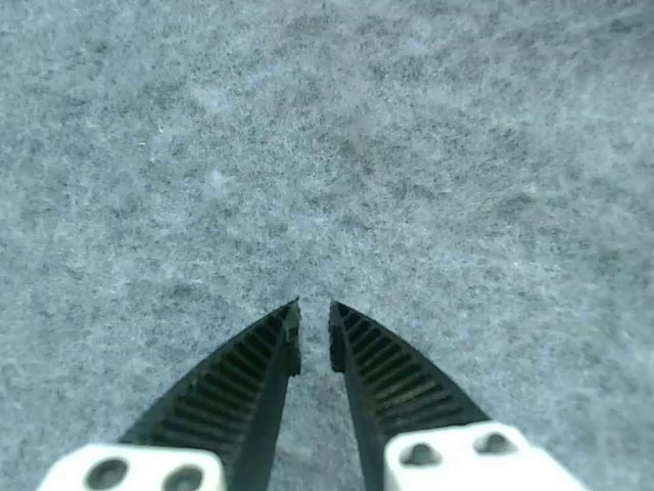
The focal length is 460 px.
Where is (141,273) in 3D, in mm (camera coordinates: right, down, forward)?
(-56, 8, 140)

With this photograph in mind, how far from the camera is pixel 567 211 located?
5.10 inches

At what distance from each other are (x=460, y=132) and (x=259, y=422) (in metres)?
0.095

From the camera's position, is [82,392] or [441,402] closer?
[441,402]

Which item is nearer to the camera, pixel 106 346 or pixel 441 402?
pixel 441 402

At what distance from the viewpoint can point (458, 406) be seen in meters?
0.088

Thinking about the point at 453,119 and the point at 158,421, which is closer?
the point at 158,421

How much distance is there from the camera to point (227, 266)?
0.138 meters

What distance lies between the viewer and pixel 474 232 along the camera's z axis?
132mm

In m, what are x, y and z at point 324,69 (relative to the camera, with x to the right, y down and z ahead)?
(-0.001, -0.053, 0.138)

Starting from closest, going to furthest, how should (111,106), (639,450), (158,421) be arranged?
(158,421) → (639,450) → (111,106)

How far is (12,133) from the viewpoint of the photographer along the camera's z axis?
0.149m

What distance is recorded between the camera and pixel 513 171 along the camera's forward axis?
5.18 inches

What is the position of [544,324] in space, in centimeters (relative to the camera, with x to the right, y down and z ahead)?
(6.0, 2.2, 12.8)

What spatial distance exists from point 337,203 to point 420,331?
0.144 ft

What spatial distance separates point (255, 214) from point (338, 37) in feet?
0.190

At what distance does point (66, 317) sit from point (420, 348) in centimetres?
10.7

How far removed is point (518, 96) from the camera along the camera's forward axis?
0.429 feet

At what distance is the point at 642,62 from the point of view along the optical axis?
0.127 meters

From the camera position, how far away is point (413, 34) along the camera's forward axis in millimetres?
135

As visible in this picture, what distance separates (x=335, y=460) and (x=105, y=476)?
7.5 centimetres

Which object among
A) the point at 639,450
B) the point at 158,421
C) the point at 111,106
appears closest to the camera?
the point at 158,421

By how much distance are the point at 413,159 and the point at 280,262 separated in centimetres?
4.9
